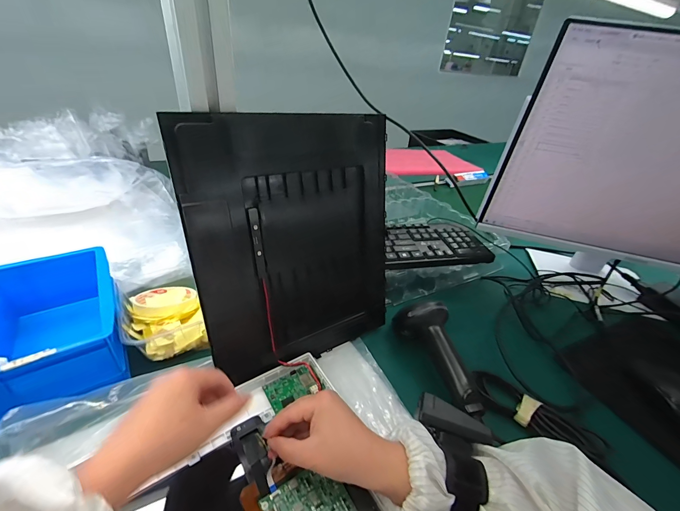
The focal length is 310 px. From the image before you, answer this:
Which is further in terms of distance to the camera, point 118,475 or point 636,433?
point 636,433

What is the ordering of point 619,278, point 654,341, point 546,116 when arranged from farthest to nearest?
point 619,278 > point 654,341 > point 546,116

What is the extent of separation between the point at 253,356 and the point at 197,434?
11.9cm

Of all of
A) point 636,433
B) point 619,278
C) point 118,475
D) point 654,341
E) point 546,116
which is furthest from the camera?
point 619,278

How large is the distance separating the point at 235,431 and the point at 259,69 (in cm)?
68.4

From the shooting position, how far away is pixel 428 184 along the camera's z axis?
108.0 cm

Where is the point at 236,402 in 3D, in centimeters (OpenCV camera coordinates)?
(-8.7, 12.5, 26.1)

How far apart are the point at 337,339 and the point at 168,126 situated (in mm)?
321

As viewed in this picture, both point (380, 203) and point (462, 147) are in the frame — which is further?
point (462, 147)

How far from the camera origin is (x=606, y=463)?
330 millimetres

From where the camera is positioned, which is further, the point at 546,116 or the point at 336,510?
the point at 546,116

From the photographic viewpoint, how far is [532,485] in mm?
239

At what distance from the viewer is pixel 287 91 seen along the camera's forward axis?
672mm

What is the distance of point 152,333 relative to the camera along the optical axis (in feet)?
1.287

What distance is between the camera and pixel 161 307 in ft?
1.441

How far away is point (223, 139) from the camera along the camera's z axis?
0.272 meters

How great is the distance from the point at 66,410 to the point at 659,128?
71.9 cm

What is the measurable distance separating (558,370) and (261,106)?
757 mm

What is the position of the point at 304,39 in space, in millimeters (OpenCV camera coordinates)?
(-70, -424, 604)

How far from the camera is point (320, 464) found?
251mm

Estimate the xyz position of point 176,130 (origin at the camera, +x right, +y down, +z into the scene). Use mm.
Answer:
(-134, -102, 252)

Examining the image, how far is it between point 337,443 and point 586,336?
475 millimetres

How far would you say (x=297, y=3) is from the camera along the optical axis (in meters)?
0.574
